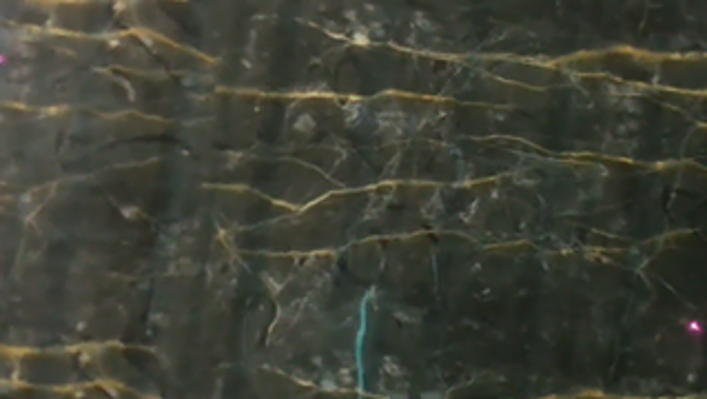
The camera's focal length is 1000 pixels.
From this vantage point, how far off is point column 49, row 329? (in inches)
17.4 inches
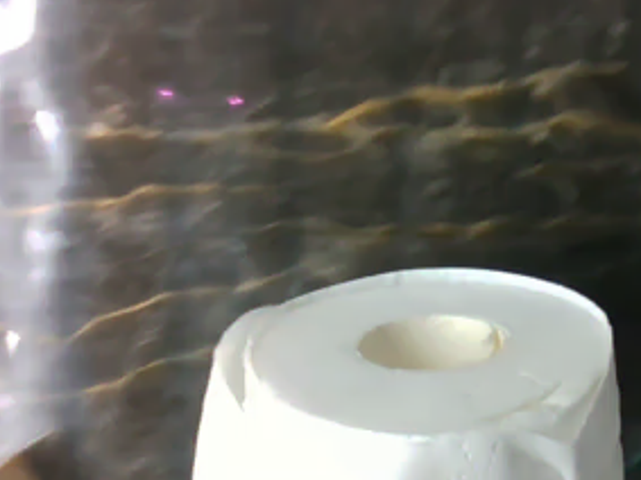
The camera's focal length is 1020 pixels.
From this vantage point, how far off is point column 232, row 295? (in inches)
14.8 inches
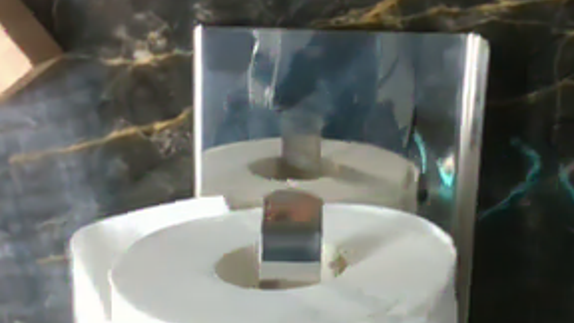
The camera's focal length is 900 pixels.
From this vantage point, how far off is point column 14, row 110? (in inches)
13.2 inches
